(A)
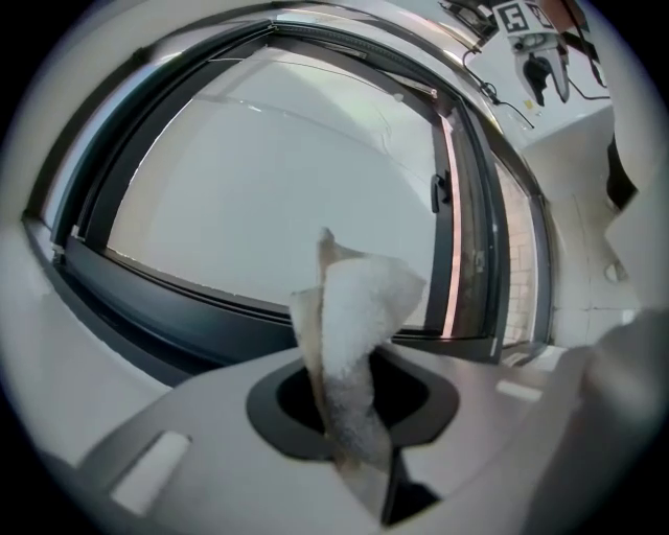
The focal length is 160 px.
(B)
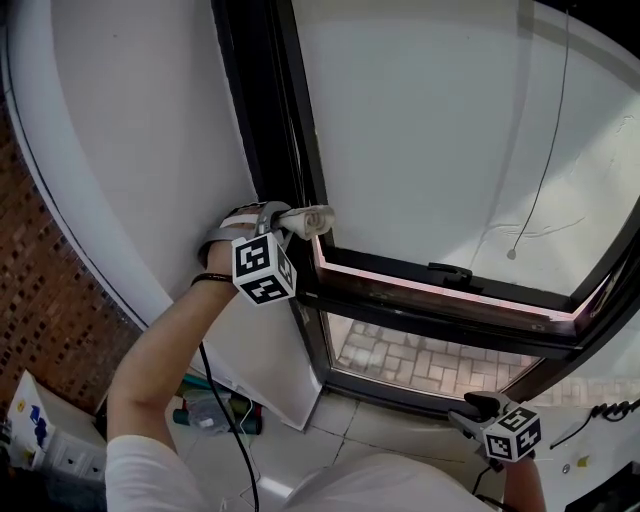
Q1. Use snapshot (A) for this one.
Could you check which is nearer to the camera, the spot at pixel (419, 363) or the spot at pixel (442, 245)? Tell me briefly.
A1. Closer: the spot at pixel (419, 363)

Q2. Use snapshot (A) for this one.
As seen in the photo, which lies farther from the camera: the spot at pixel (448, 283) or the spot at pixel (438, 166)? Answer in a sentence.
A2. The spot at pixel (438, 166) is deeper.

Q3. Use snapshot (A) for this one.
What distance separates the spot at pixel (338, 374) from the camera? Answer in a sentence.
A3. It's roughly 7.3 cm from the lens.

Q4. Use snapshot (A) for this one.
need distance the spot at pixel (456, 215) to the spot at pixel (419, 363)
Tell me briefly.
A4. Estimated: 38.2 cm.

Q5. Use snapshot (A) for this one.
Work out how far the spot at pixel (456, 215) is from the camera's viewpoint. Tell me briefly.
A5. Maybe 31.7 cm.

